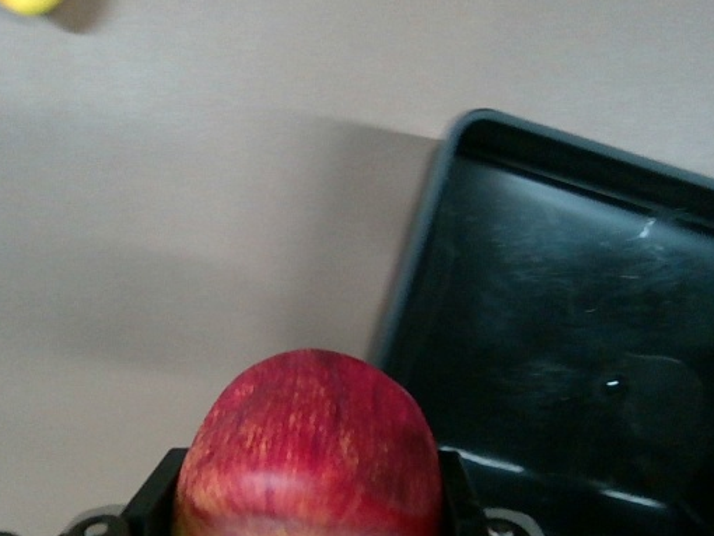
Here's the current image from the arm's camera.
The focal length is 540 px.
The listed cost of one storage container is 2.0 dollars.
The spot at pixel (476, 364) to the apple at (308, 463), how far? (Unit: millimetres)
Answer: 232 mm
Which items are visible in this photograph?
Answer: An apple, a dark tray, gripper fingers and part of a yellow object.
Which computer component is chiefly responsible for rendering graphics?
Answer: The graphics processing unit (GPU).
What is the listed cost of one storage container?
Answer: 2.0 dollars
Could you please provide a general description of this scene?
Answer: A red apple with yellowish streaks is held between the black fingers of a gripper at the bottom of the view. To the right is a dark, shiny tray with rounded corners, resting on a plain, light greyish-beige surface. Part of a yellow object is visible in the upper left corner.
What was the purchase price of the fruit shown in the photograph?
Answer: The purchase price cannot be determined from the photograph.
